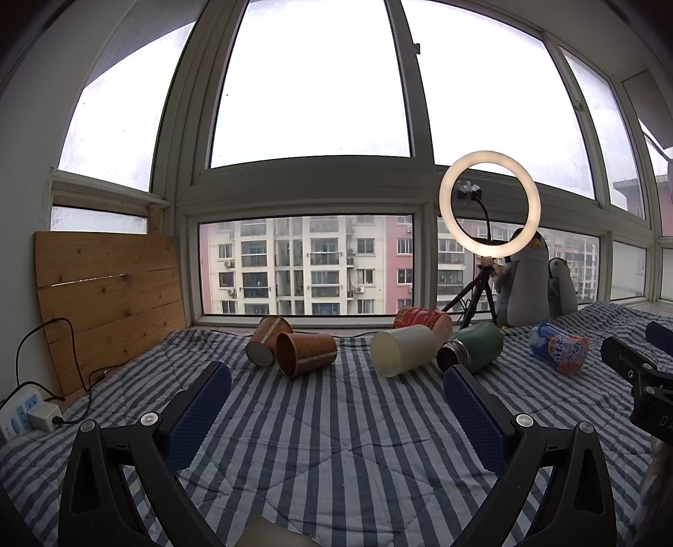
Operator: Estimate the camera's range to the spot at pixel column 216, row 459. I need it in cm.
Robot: 19.4
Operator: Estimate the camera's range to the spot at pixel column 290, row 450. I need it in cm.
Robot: 22.5
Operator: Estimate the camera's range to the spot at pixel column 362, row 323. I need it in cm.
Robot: 69.9
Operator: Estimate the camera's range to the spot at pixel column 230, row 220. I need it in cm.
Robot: 69.7
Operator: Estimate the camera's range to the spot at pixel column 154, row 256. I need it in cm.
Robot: 53.8
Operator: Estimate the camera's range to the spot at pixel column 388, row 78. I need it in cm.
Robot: 60.1
